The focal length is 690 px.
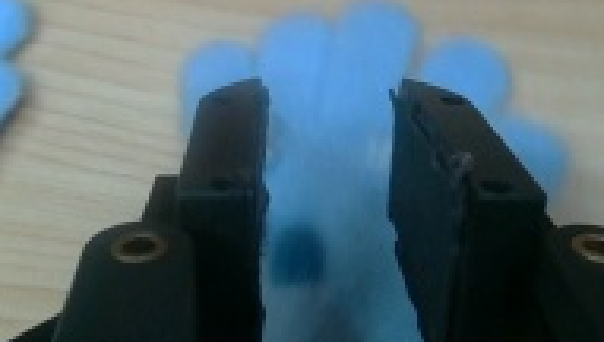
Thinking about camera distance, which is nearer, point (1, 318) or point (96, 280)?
point (96, 280)

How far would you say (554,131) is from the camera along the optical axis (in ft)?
0.509

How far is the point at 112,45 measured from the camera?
0.185 meters

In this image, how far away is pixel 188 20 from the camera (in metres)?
0.185

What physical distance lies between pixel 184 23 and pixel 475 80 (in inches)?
3.09

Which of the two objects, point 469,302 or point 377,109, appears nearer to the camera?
point 469,302

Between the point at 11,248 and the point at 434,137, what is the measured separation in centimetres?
11.7

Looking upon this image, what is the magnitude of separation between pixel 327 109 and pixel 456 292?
9.3cm

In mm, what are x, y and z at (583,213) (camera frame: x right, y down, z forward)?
(57, 8, 146)

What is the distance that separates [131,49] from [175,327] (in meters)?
0.136

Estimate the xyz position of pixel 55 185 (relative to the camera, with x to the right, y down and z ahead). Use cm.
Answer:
(-6.1, 0.3, 16.7)

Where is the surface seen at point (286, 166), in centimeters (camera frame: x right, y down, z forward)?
(-0.4, -0.1, 15.5)

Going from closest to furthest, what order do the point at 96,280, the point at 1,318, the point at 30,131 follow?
the point at 96,280, the point at 1,318, the point at 30,131

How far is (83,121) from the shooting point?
0.175 meters

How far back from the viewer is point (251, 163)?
3.13 inches

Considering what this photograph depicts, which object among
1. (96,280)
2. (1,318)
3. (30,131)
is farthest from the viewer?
(30,131)

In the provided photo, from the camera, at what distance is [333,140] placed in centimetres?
15.8

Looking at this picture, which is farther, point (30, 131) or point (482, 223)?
point (30, 131)

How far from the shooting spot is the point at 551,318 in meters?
0.067

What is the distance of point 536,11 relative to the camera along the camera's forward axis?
6.72 inches

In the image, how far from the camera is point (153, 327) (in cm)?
6.1

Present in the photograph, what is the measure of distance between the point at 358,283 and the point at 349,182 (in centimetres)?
2.4
